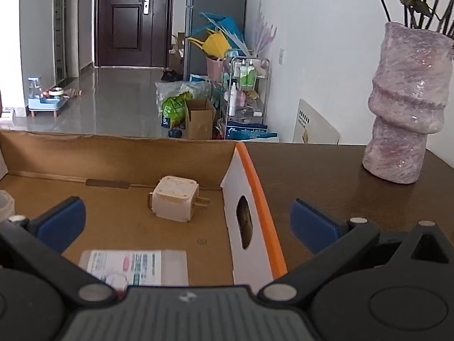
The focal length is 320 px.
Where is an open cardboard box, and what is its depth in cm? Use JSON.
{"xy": [112, 159], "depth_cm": 38.4}
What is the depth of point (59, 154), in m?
0.38
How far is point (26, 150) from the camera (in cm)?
38.1
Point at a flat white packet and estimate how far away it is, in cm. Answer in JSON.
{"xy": [135, 267], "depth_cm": 21.4}
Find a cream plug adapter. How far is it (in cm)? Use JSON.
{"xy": [175, 198], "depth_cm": 32.5}
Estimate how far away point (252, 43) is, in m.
2.51
